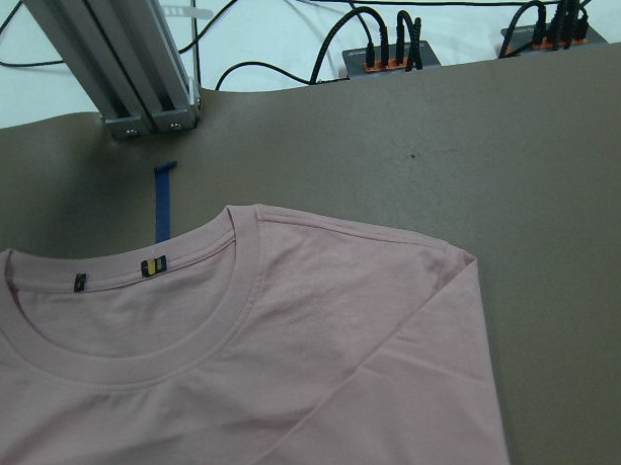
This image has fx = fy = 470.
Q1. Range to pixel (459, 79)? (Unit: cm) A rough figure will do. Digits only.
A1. 37

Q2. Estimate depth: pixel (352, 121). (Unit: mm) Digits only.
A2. 360

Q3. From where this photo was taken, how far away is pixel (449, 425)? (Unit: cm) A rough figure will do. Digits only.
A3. 27

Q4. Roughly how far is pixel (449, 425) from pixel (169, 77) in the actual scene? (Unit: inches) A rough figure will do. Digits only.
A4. 11

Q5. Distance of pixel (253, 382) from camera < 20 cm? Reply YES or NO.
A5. NO.

